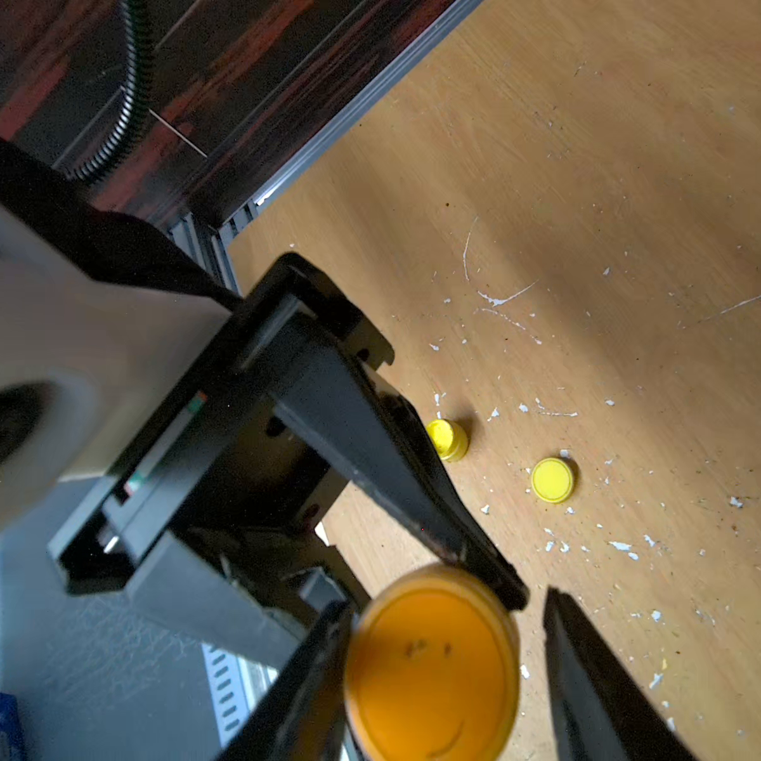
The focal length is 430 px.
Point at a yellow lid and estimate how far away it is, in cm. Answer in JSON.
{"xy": [432, 659], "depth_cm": 7.9}
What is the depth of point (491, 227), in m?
0.42
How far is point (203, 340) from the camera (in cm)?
11.3
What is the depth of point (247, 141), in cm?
60.0
